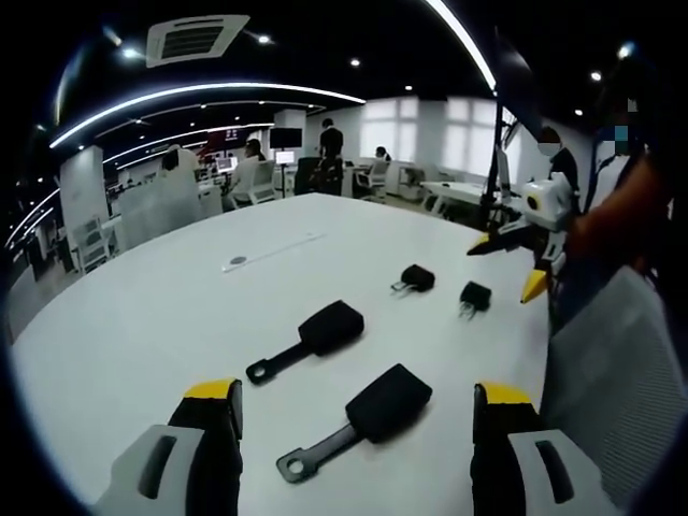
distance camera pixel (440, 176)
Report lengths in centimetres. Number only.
243.8
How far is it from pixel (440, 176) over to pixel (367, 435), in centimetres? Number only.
282.5
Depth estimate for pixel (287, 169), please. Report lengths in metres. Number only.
3.629
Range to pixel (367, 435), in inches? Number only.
6.5
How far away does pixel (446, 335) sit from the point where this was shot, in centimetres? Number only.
29.3
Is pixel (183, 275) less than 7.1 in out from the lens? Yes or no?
No
